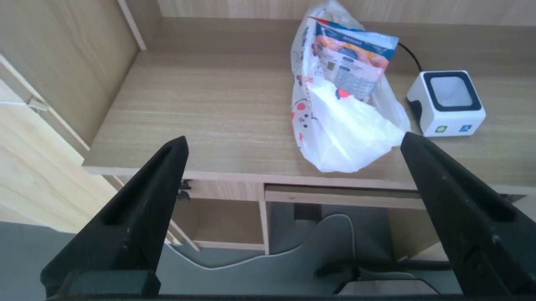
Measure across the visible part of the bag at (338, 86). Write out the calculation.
Actual span: about 16.8 cm
Endpoints: (292, 93), (386, 79)
Apparent span = sqrt((386 - 292)^2 + (93 - 79)^2) = 95 px
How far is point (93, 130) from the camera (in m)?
0.528
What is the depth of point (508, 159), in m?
0.461
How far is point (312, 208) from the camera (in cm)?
113.1
